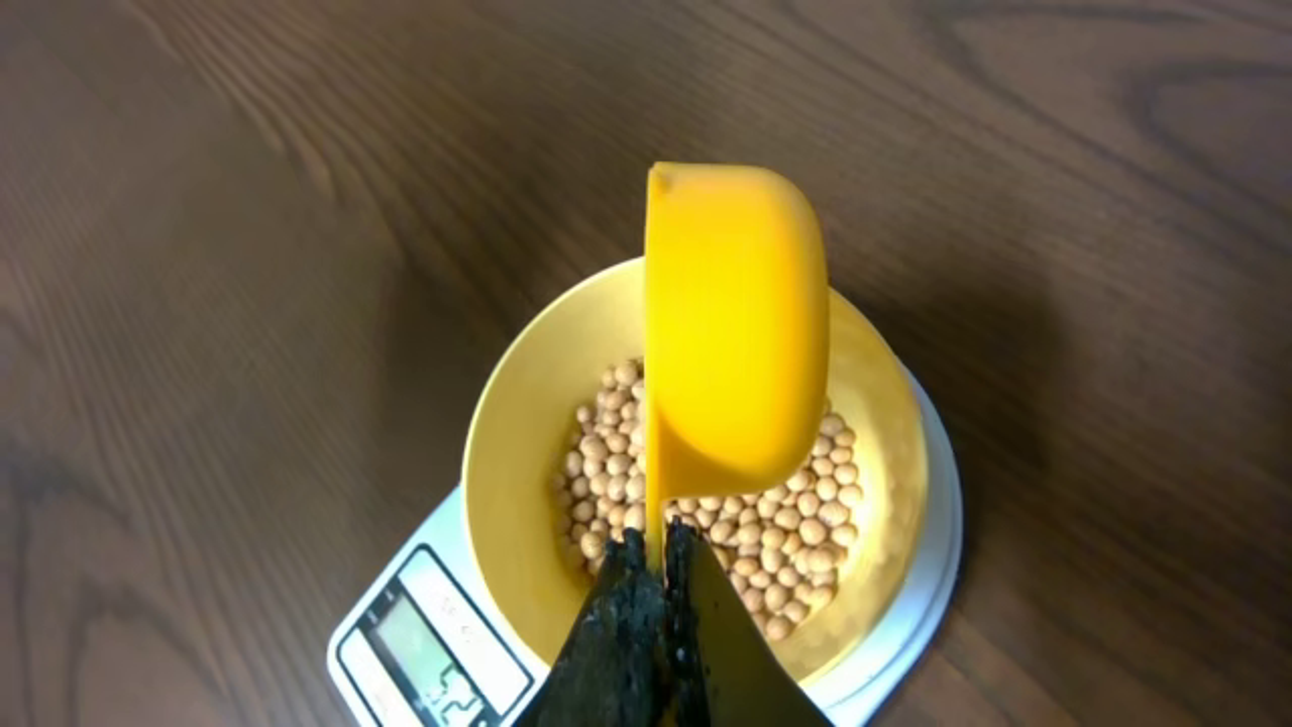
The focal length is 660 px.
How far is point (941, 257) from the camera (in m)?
0.256
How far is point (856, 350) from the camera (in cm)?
16.6
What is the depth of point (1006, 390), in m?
0.230
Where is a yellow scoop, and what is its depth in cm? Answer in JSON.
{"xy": [737, 322], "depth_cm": 10.1}
